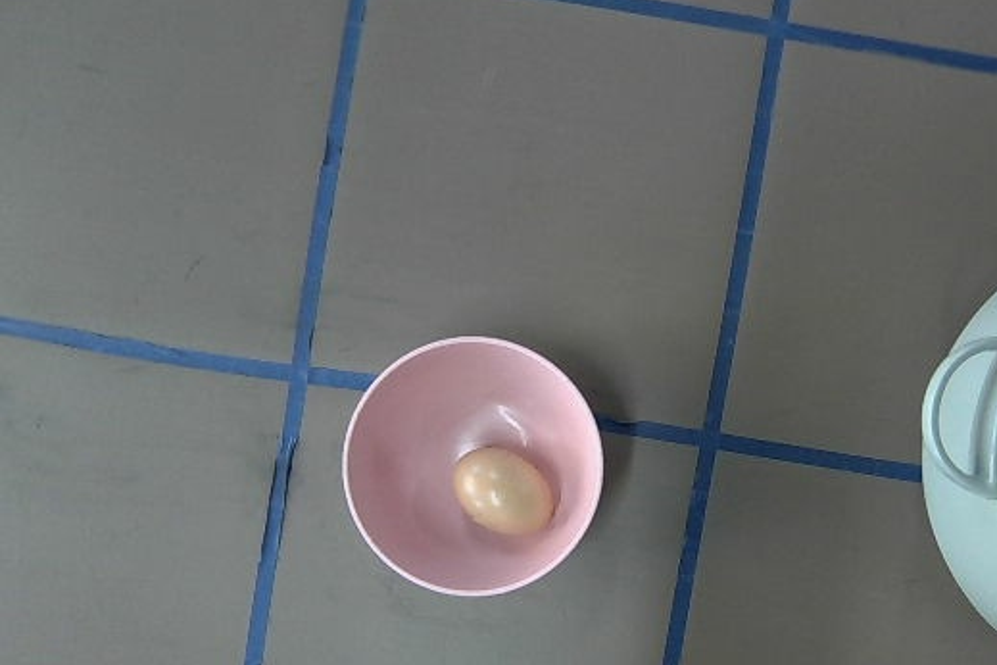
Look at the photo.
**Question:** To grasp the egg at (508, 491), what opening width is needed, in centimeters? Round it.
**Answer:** 6 cm

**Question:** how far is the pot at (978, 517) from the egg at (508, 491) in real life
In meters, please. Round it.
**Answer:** 0.24 m

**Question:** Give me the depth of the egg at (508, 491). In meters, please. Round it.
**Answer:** 0.48 m

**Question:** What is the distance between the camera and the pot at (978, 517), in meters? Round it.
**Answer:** 0.42 m

